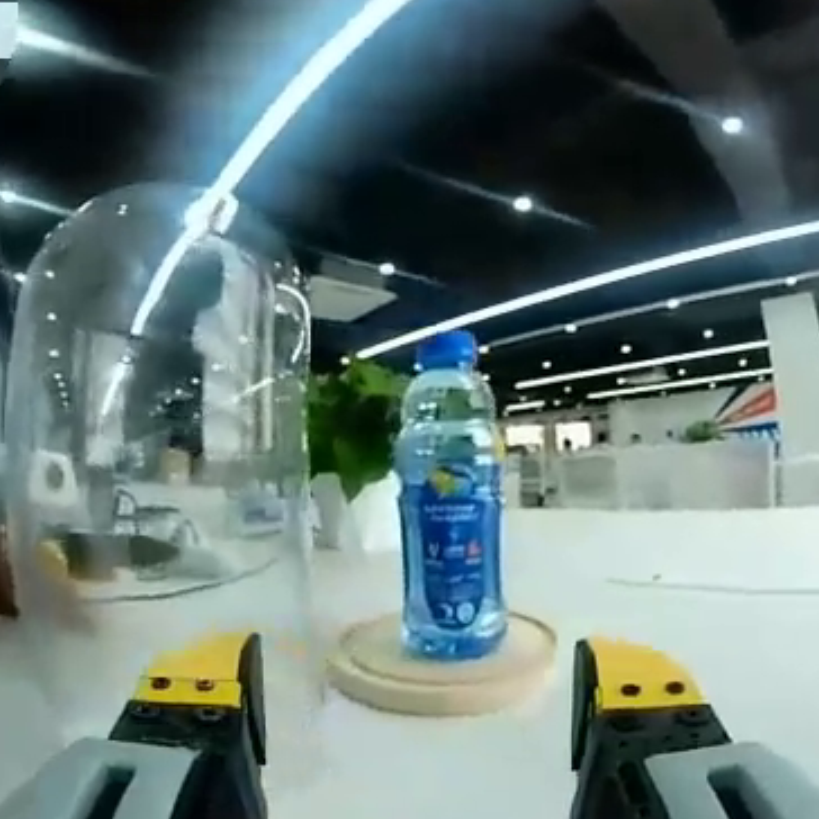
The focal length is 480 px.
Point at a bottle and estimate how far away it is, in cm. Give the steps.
Position in the image: (448, 455)
Edges: (402, 496), (501, 493)
Size in the image = sqrt((501 - 402)**2 + (496 - 493)**2) = 99 px
Physical size ~ 6.0 cm
Distance = focal length * physical size / size in the image = 480 * 6.0 / 99 = 29.1 cm
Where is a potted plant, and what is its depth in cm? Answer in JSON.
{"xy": [352, 408], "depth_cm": 70.2}
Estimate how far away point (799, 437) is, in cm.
364.5
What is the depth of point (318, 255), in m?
3.871
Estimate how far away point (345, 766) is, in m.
0.170
